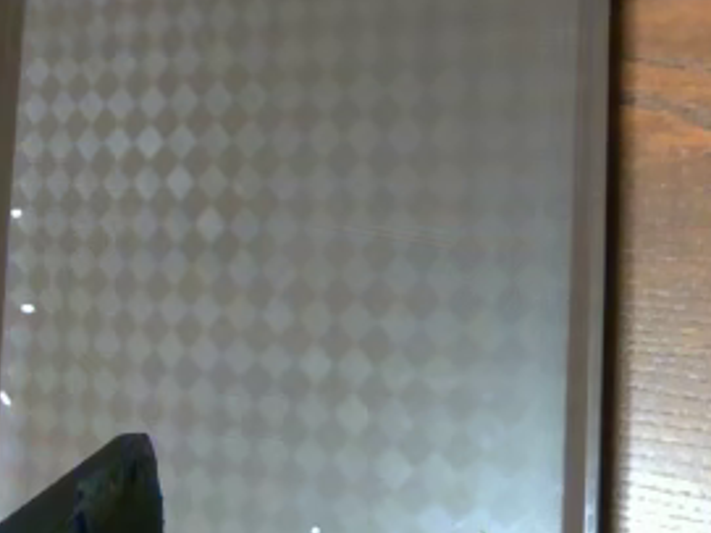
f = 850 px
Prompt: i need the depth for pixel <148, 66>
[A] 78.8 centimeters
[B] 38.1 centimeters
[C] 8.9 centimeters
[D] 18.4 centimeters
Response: [B] 38.1 centimeters

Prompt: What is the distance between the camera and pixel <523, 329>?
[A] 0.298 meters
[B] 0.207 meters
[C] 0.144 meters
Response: [A] 0.298 meters

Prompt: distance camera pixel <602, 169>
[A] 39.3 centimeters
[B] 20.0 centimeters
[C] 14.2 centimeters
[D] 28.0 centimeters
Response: [D] 28.0 centimeters

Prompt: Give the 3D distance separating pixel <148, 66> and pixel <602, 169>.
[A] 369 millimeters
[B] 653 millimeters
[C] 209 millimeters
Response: [C] 209 millimeters

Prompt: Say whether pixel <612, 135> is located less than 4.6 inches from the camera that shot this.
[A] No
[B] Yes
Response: [A] No

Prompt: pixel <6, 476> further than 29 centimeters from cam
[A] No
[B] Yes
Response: [B] Yes

